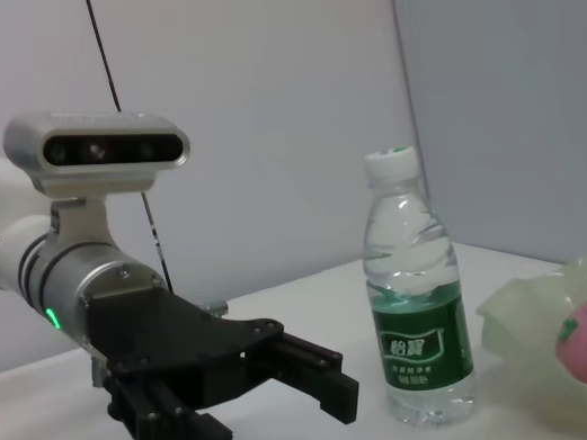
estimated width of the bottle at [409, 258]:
58 millimetres.
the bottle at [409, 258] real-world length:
175 millimetres.
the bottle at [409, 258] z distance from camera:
415 millimetres.
